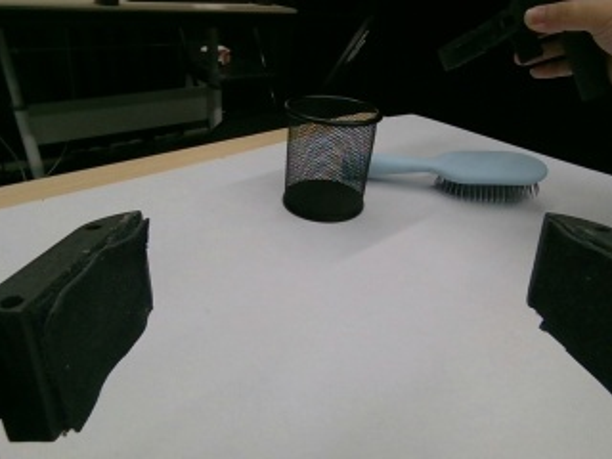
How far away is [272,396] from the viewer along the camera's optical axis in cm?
23.1

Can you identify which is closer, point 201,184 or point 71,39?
point 201,184

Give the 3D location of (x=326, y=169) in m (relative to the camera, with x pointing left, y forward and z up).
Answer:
(-0.018, 0.370, 0.054)

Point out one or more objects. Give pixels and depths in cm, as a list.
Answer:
- brush (471, 173): 43.7 cm
- cup (329, 157): 36.3 cm

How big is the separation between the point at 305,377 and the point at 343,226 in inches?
7.03

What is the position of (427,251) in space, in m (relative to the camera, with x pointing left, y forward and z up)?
(-0.108, 0.366, -0.020)

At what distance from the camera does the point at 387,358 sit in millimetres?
260

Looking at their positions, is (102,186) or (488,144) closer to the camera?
(102,186)

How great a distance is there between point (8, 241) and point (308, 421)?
0.940ft

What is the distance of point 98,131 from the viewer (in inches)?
64.06

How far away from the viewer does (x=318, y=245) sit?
36.3 centimetres

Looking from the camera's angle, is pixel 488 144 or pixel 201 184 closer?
pixel 201 184

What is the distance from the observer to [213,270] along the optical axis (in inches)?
12.78

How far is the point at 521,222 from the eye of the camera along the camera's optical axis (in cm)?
42.3

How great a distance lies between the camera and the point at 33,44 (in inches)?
65.95

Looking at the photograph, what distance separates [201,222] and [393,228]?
18.0 cm

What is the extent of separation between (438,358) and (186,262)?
20.0 cm

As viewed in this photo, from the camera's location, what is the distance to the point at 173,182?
45.1 centimetres
